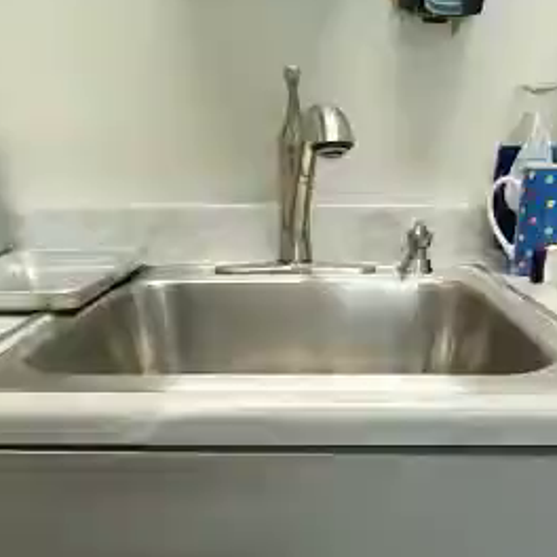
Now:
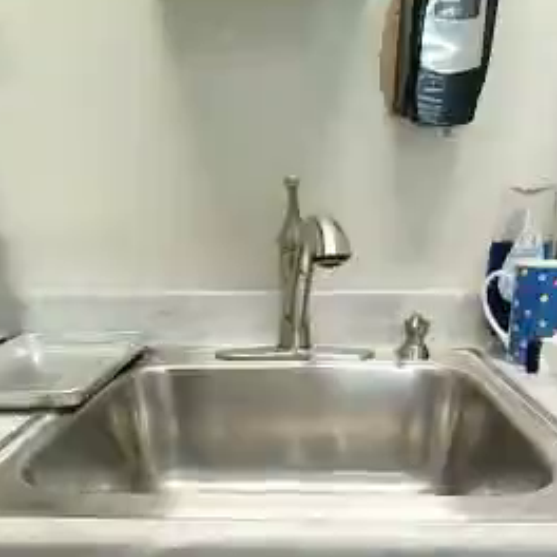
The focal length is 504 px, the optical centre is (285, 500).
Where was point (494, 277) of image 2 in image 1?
[501, 184]
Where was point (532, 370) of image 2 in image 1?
[537, 279]
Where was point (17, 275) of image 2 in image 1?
[12, 188]
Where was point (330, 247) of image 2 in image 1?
[332, 134]
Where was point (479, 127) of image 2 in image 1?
[488, 23]
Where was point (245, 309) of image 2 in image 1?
[244, 223]
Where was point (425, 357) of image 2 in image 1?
[428, 271]
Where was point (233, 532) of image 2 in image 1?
[235, 403]
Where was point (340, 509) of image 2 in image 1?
[342, 385]
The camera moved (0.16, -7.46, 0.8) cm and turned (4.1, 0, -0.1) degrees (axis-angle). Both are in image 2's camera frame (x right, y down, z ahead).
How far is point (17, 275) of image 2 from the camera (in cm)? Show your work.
Same point in image 1: (12, 188)
Lens distortion: small
With the camera's turn undone = (12, 188) rotated by (-4.1, 0, 0.1) degrees = (23, 235)
Shift in y = 235 - 275 = -40 px
Pixels from centre = 235 - 500 = -265 px
Depth = (focal length * move down - pixels from centre * move ahead) / shift = (504 * (-7.46) - (-265) * 0.8) / (-40) = (-3759.84 - (-212)) / (-40) = -3547.84 / (-40) = 88.7 cm
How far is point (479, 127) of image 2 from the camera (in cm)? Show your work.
Same point in image 1: (488, 23)
Lens distortion: too large to triangulate
Depth: about 75.6 cm
